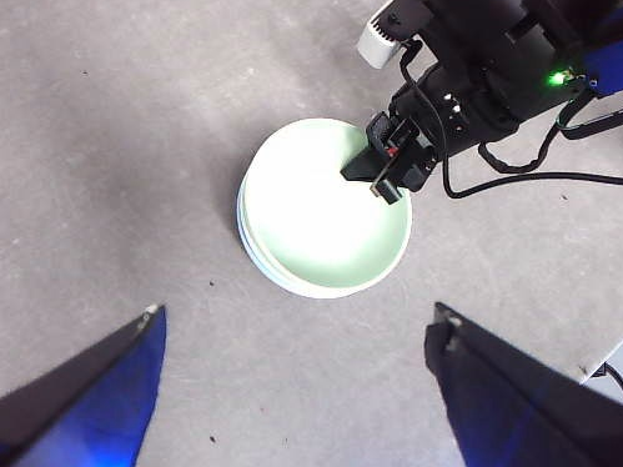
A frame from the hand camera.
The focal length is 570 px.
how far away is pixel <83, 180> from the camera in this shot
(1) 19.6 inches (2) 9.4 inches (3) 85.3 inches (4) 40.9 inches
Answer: 1
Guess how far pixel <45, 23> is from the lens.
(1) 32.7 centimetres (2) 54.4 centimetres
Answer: 2
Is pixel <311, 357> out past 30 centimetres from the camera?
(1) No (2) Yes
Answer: 2
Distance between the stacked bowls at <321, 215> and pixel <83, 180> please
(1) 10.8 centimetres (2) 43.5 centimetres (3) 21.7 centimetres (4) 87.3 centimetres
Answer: 3
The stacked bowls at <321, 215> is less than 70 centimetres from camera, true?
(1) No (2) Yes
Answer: 2
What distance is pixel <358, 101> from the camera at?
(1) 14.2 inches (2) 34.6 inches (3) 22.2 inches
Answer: 3
